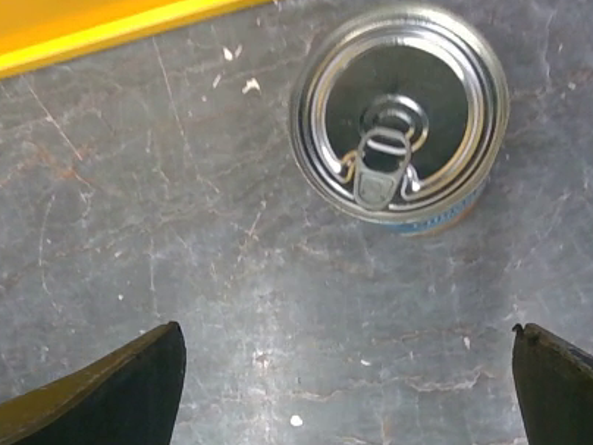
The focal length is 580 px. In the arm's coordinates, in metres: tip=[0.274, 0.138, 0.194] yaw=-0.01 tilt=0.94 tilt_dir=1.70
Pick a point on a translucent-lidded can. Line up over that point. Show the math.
Translucent-lidded can: pixel (401, 97)
Going straight down, the gripper lands at: (410, 318)
Offset right in the picture ≈ 0.008 m
Offset up in the picture ≈ 0.089 m
Picture right, in the arm's axes = (cos(yaw), sin(yaw)) = (cos(-0.01), sin(-0.01)) = (1.000, -0.010)
Picture up, in the arm's axes = (-sin(yaw), cos(yaw)) = (0.010, 1.000)
Move = offset right × picture right + offset up × picture up = 0.008 × (1.000, -0.010) + 0.089 × (0.010, 1.000) = (0.009, 0.089) m
New position = tip + move = (0.274, 0.138) + (0.009, 0.089) = (0.283, 0.227) m
Distance to move = √(0.009² + 0.089²) = 0.089 m
Lined up before the move (within 0.02 m)? 0.089 ≥ 0.02, so no
